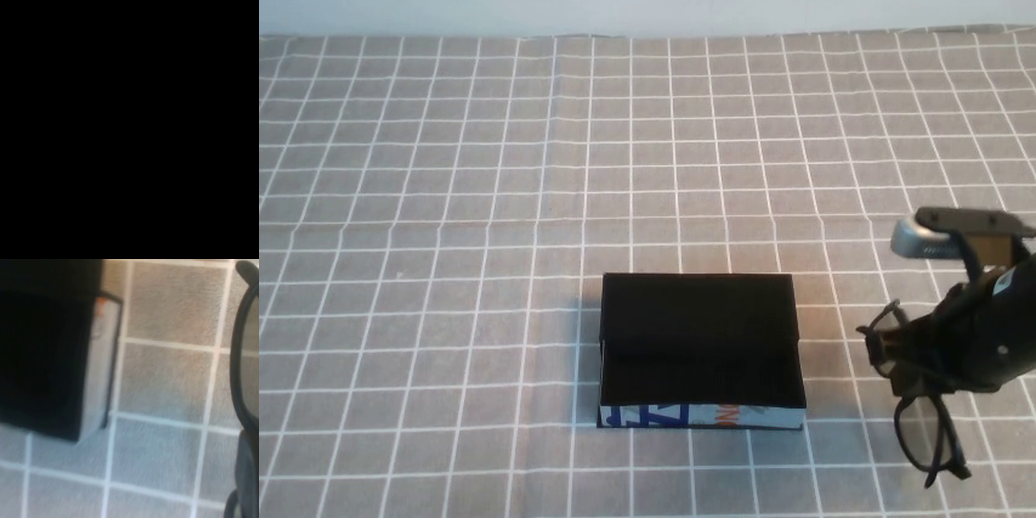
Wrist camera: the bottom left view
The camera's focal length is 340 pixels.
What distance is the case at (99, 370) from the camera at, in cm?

15.9 cm

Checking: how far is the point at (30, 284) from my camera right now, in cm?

14.8 cm

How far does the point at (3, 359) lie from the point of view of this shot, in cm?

15.6 cm

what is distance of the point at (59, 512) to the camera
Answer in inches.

7.8 in

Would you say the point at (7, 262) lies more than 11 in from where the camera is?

no

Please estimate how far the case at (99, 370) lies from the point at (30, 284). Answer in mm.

47 mm

